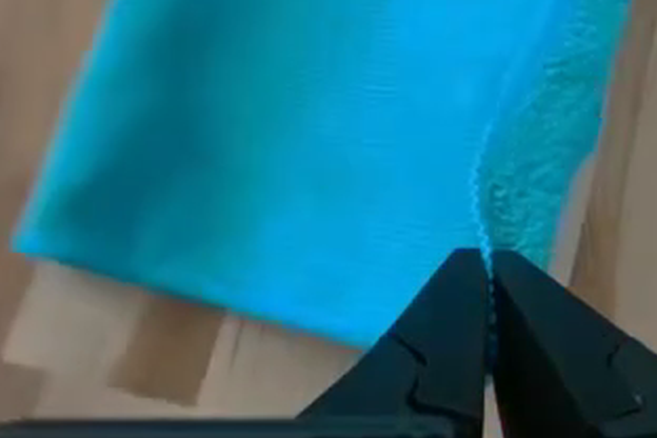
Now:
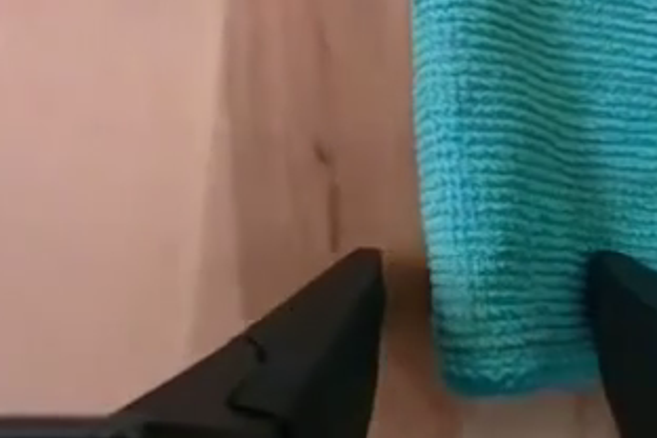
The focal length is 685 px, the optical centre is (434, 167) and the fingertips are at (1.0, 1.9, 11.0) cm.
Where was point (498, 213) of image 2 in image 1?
[102, 153]
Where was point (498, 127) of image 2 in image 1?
[130, 98]
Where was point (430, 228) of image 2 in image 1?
[51, 151]
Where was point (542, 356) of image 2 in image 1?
[92, 249]
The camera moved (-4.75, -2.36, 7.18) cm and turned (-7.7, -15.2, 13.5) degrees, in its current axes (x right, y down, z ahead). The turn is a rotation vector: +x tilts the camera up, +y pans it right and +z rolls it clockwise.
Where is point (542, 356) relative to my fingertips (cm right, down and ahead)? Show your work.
Match in image 1: (92, 249)
Lens distortion: small
Without the rotation = (92, 249) rotated by (7.7, 15.2, -13.5) degrees = (313, 204)
Shift in x = 313 − 542 = -229 px
Pixels from centre = 313 − 434 = -121 px
Depth = (focal length × move right − pixels from centre × move ahead) ÷ shift = (685 × (-4.75) − (-121) × 7.18) ÷ (-229) = (-3253.75 − (-868.78)) ÷ (-229) = -2384.97 ÷ (-229) = 10.4 cm
Right of the camera = (x − centre x) × depth ÷ focal length = (542 − 434) × 10.4 ÷ 685 = 1.6 cm
Down from the camera = (y − centre y) × depth ÷ focal length = (356 − 167) × 10.4 ÷ 685 = 2.9 cm
Offset = (right, down, depth) − fingertips = (1.6, 2.9, 10.4) − (1.0, 1.9, 11.0) = (0.6, 1.0, -0.6) cm
Would closing now pinch that exact spot? yes
